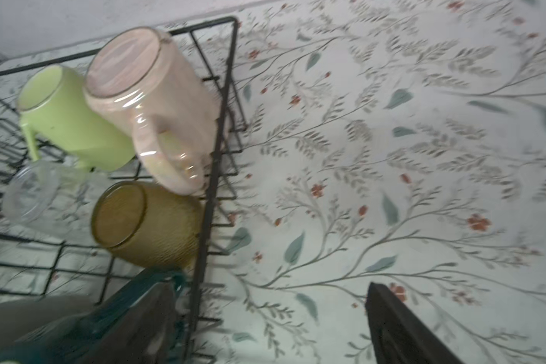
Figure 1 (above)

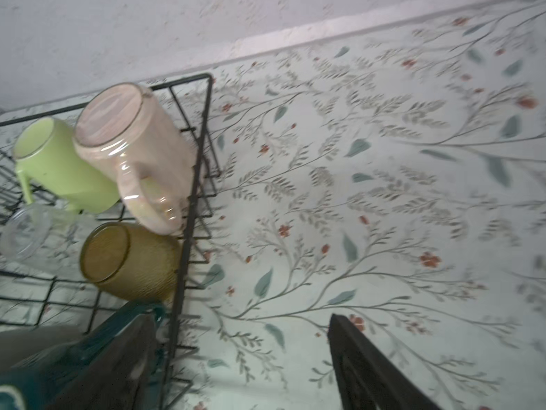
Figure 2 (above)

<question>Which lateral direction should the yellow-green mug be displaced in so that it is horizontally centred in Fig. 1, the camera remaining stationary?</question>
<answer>right</answer>
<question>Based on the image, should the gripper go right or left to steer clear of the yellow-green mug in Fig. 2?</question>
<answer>right</answer>
